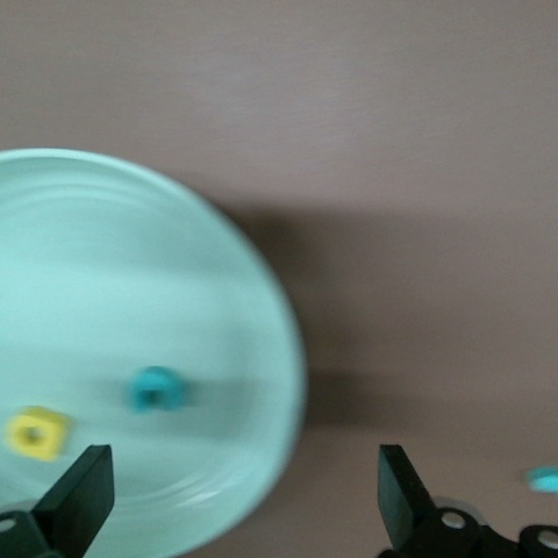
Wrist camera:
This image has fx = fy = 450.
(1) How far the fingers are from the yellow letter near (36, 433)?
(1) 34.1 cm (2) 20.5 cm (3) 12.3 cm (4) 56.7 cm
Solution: (3) 12.3 cm
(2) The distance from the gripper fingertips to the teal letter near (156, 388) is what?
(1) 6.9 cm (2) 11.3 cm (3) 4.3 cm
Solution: (1) 6.9 cm
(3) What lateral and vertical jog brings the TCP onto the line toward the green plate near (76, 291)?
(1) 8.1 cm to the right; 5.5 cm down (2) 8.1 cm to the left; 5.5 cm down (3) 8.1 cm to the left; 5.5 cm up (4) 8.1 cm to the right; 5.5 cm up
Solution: (3) 8.1 cm to the left; 5.5 cm up
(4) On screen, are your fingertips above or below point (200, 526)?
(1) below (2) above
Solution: (2) above
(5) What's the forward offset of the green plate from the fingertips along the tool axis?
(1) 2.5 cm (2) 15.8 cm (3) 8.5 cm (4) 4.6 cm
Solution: (4) 4.6 cm
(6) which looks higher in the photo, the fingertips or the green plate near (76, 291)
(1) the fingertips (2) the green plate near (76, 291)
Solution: (2) the green plate near (76, 291)
